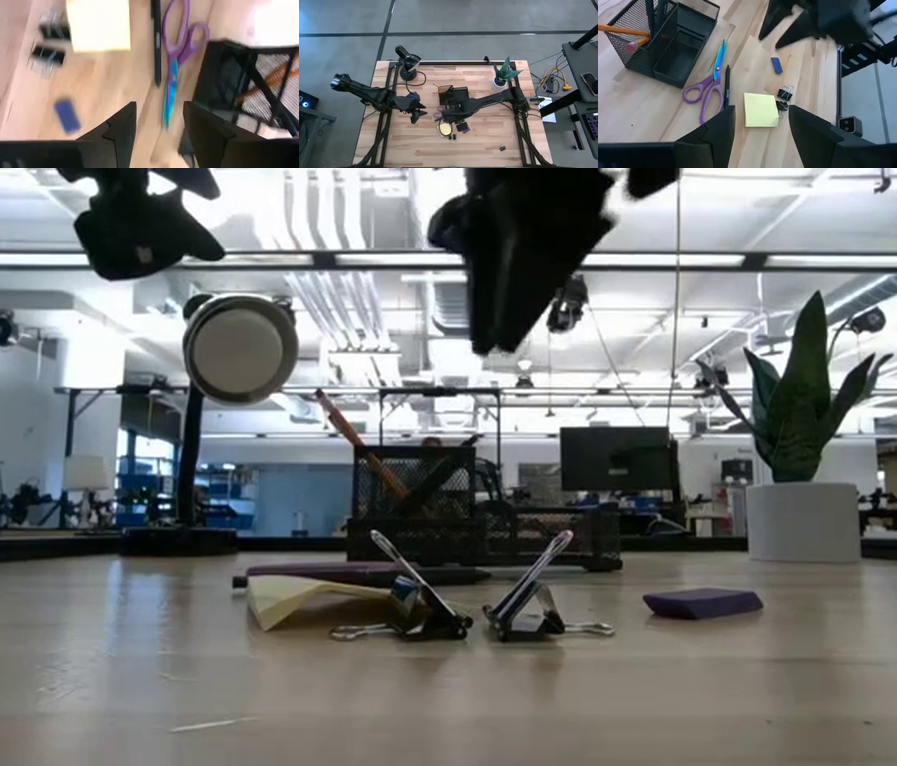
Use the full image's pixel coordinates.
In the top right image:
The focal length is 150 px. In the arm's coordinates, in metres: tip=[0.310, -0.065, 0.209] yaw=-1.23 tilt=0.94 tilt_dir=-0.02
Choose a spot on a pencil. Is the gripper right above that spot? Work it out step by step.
Pencil: at (619, 28)
Where the gripper would land: (705, 146)
Error right in the picture ≈ -0.153 m
Error up in the picture ≈ 0.132 m
Picture right, in the arm's axes = (cos(yaw), sin(yaw)) = (cos(-1.23), sin(-1.23)) = (0.334, -0.942)
Picture up, in the arm's axes = (-sin(yaw), cos(yaw)) = (0.942, 0.334)
Move = error right * picture right + error up * picture up = -0.153 * (0.334, -0.942) + 0.132 * (0.942, 0.334) = (0.073, 0.188) m
Target = tip + move = (0.310, -0.065) + (0.073, 0.188) = (0.383, 0.123) m
Length of the move = sqrt(0.073^2 + 0.188^2) = 0.202 m
Lined up (within 0.02 m)? 0.202 >= 0.02, so no
